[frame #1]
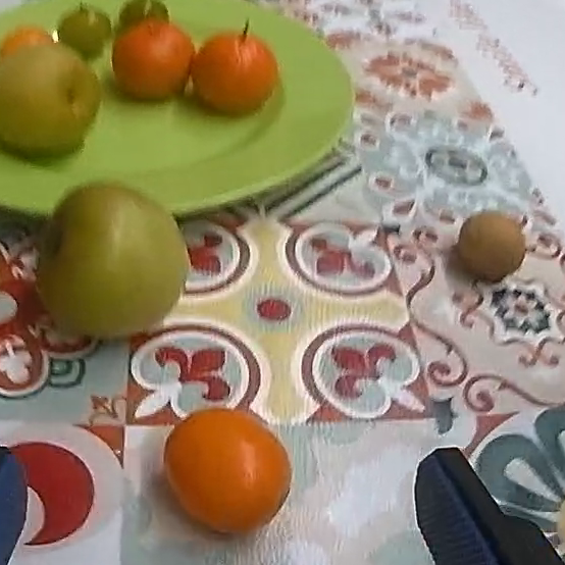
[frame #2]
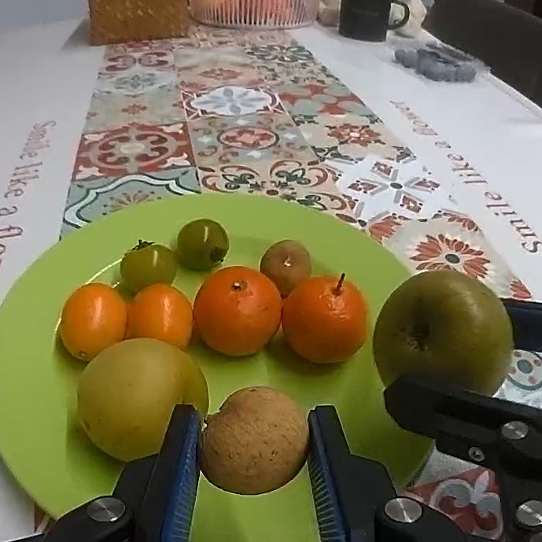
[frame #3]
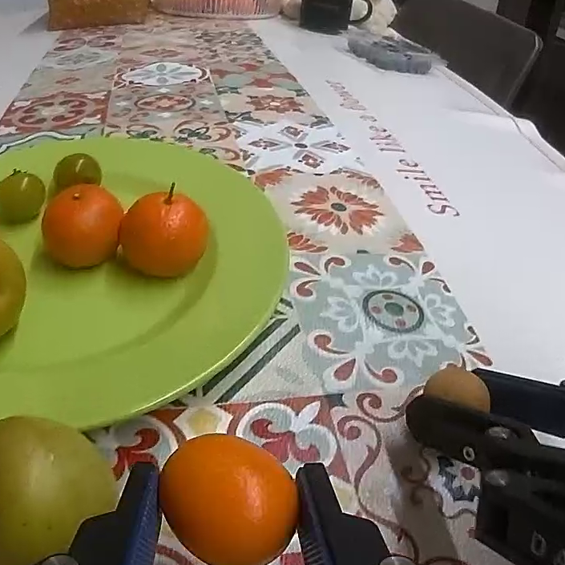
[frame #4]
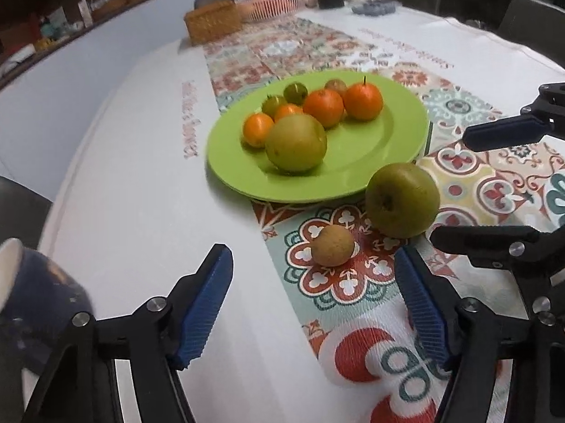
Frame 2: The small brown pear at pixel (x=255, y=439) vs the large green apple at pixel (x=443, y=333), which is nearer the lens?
small brown pear

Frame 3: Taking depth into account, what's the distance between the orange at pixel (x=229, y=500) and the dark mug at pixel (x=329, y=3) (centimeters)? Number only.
80.5

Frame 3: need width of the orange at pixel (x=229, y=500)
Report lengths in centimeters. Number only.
3.4

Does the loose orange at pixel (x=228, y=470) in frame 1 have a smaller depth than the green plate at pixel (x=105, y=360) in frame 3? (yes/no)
Yes

